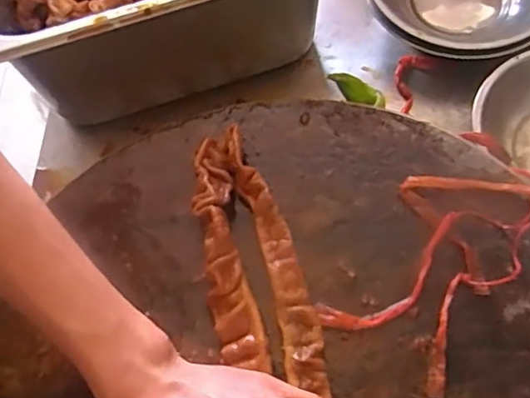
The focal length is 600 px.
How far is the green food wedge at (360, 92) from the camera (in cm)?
54.9
